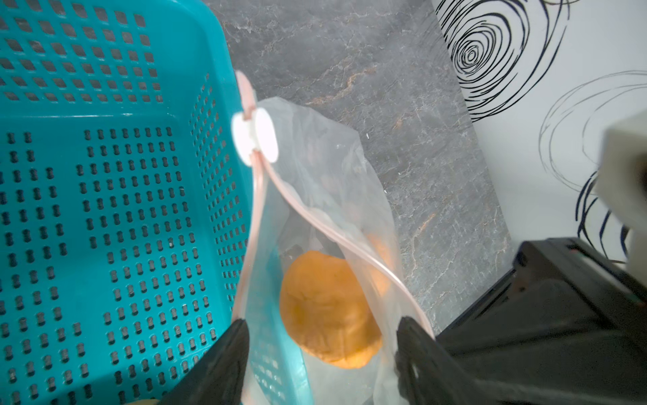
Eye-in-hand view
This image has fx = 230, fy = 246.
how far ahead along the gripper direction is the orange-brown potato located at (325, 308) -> 25 mm along the approach axis.
